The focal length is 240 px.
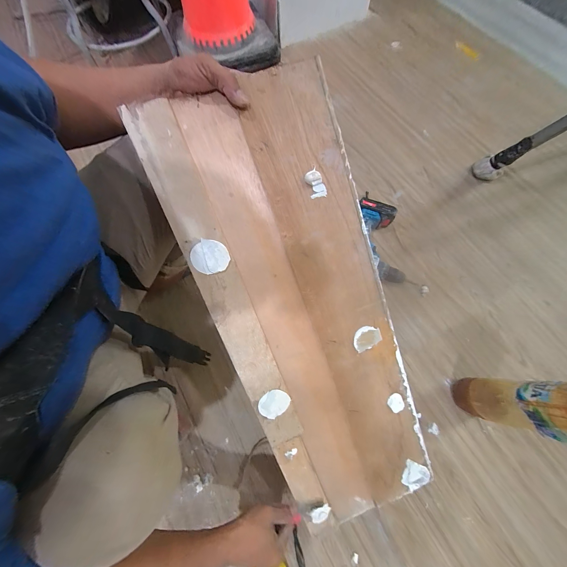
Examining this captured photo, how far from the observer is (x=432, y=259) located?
0.685 m

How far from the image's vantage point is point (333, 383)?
0.416 meters

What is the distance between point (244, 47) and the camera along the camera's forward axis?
0.857 meters

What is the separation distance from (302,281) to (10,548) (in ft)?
1.207

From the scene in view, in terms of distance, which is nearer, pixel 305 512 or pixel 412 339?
pixel 305 512

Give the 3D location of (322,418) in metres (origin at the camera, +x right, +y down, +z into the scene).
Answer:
(0.069, 0.238, 0.422)

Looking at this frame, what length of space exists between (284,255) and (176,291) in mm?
439

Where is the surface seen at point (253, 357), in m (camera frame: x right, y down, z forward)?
(-0.048, 0.119, 0.387)

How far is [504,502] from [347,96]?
1.236m

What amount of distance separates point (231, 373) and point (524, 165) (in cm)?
111.7

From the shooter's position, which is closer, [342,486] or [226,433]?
[342,486]

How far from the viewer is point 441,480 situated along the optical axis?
0.514m

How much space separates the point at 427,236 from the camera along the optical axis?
711 millimetres

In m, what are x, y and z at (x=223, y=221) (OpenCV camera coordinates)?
(-0.087, -0.090, 0.347)

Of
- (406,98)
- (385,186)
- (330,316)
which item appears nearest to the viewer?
(330,316)

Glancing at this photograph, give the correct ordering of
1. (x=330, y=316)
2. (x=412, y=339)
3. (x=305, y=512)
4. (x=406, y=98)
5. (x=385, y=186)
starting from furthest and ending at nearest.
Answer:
(x=406, y=98) → (x=385, y=186) → (x=412, y=339) → (x=305, y=512) → (x=330, y=316)

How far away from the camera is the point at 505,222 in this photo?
0.733m

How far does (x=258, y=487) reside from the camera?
0.514m

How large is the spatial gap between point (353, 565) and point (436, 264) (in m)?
0.706

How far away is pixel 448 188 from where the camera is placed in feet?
2.565

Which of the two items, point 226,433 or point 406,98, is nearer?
point 226,433

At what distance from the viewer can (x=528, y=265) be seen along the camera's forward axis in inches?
27.27

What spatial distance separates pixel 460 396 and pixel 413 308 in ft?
0.708
